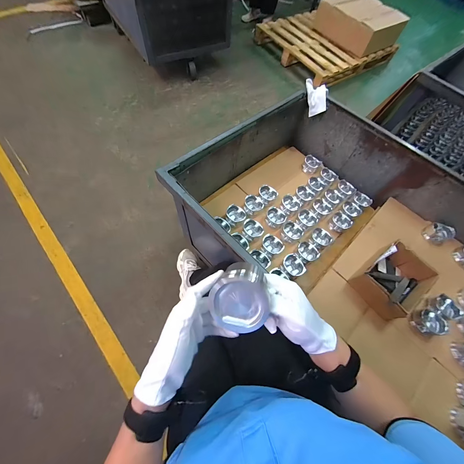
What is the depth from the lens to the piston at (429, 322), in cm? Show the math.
Opposite edges: (410, 316), (448, 330)
Actual size parallel to the image plane ≈ 12.2 cm
Size in pixels = √((448 − 410)² + (330 − 316)²) = 40 px
Focal length ≈ 210 px
Depth = focal length × actual size ÷ size in pixels = 210 × 12.2 ÷ 40 = 64.0 cm
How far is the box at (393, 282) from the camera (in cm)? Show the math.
Opposite edges: (419, 257), (369, 307)
Actual size parallel to the image plane ≈ 21.8 cm
Size in pixels = √((419 − 369)² + (307 − 257)²) = 71 px
Depth = focal length × actual size ÷ size in pixels = 210 × 21.8 ÷ 71 = 64.5 cm
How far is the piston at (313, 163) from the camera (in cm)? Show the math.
Opposite edges: (305, 156), (321, 167)
Actual size parallel to the image plane ≈ 9.1 cm
Size in pixels = √((321 − 305)² + (167 − 156)²) = 19 px
Depth = focal length × actual size ÷ size in pixels = 210 × 9.1 ÷ 19 = 100.6 cm
